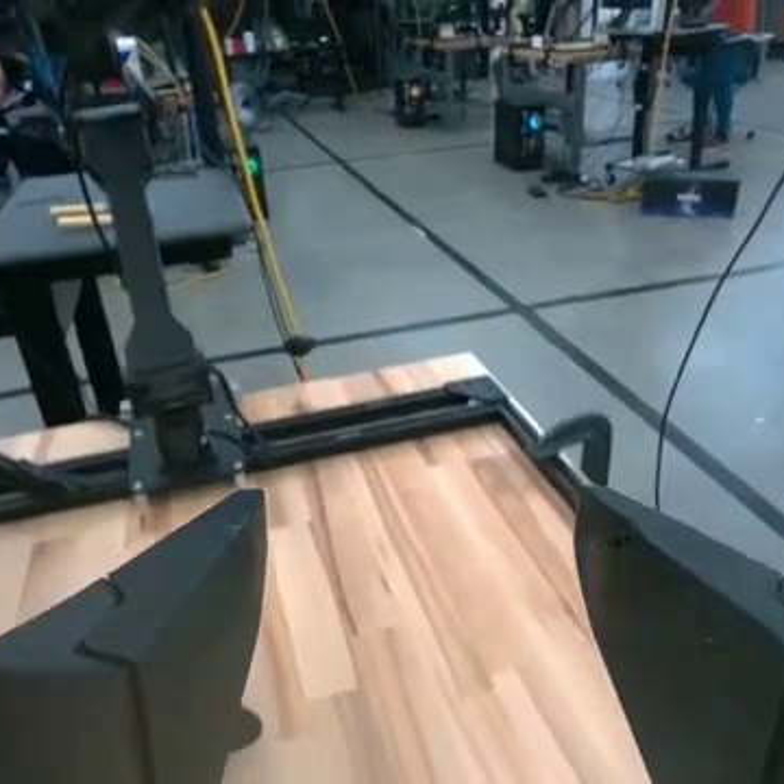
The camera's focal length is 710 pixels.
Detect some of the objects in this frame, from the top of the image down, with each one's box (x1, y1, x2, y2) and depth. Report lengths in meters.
- black computer tower: [394, 78, 429, 128], 6.611 m
- black computer tower: [494, 100, 544, 172], 5.192 m
- black box: [640, 172, 740, 218], 4.165 m
- black clamp: [531, 414, 612, 486], 0.755 m

